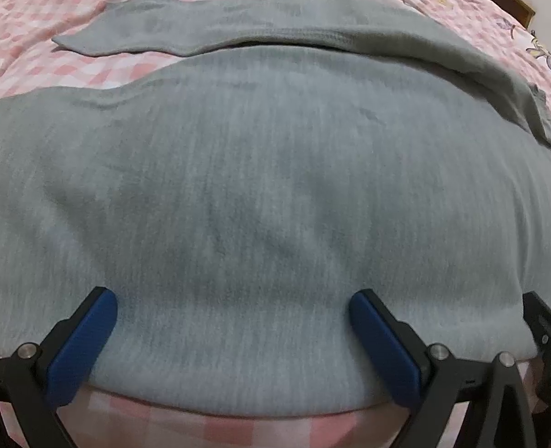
Input: From the camera, how far is the point at (8, 92)?
a. 11.7 cm
b. 5.5 cm
Output: a
Input: Along the viewing direction, how far away is the point at (97, 236)?
a. 9.2 cm
b. 4.4 cm
Output: a
Input: Compare the depth of the point at (361, 64) and the point at (80, 235); which is closer to the camera?
a. the point at (361, 64)
b. the point at (80, 235)
Output: b
